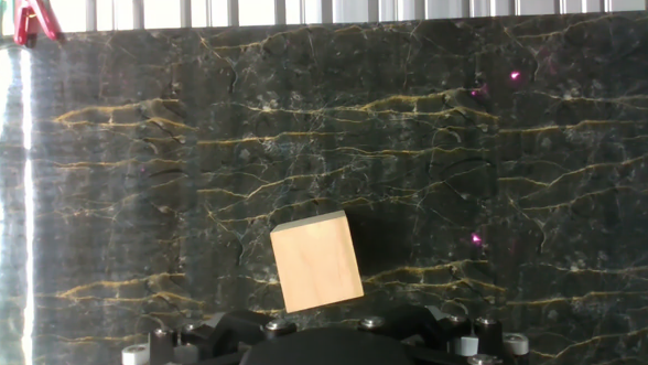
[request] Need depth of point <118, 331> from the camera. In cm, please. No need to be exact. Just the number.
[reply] 42
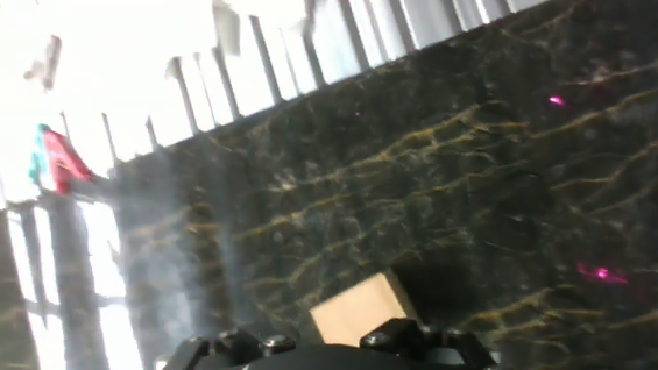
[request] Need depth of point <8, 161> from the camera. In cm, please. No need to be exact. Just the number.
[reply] 49
